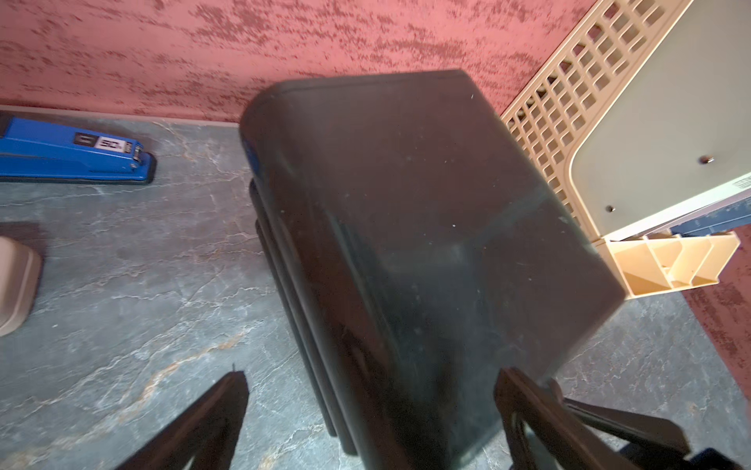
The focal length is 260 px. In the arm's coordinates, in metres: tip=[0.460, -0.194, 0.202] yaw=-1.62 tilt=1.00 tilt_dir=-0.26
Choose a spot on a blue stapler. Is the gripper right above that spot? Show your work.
Blue stapler: pixel (84, 154)
Spot straight below the gripper: (357, 383)
Error right in the image ≈ -0.232 m
Error up in the image ≈ 0.178 m
Image right, in the arm's axes = (cos(yaw), sin(yaw)) = (cos(-1.62), sin(-1.62)) = (-0.049, -0.999)
Image up, in the arm's axes = (-sin(yaw), cos(yaw)) = (0.999, -0.049)
Move = error right × image right + error up × image up = -0.232 × (-0.049, -0.999) + 0.178 × (0.999, -0.049) = (0.189, 0.223) m
Goal = tip + move = (0.460, -0.194) + (0.189, 0.223) = (0.649, 0.029) m
Distance to move = √(0.189² + 0.223²) = 0.292 m
Lined up (within 0.02 m)? 0.292 ≥ 0.02, so no
